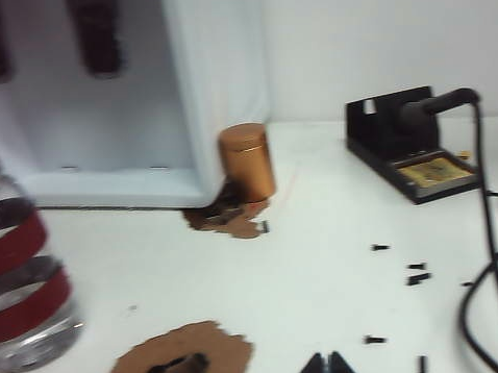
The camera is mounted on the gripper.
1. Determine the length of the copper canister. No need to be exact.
3 inches
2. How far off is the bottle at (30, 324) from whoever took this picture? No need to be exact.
11 inches
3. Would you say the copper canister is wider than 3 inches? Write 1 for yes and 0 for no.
0
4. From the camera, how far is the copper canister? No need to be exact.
18 inches
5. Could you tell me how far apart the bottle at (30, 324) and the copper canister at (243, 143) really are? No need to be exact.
9 inches
